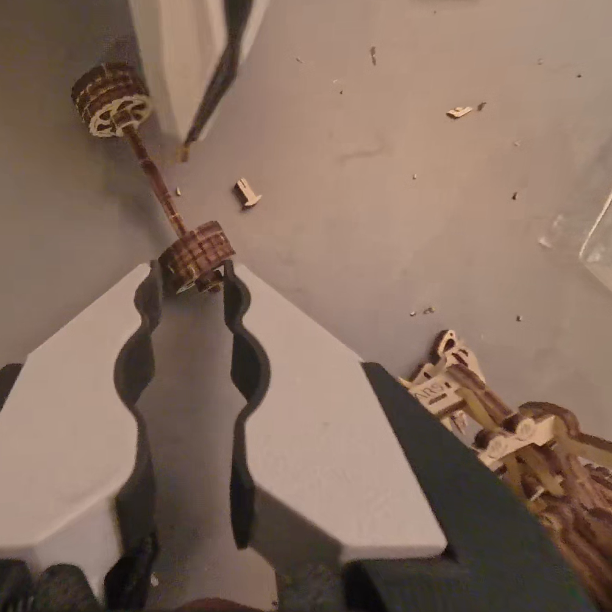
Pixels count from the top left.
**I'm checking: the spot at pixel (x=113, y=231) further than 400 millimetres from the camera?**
no

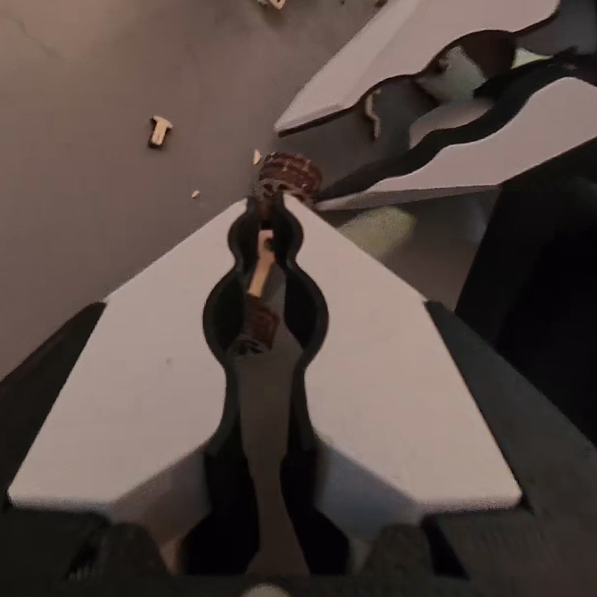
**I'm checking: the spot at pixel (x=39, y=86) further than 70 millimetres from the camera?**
yes

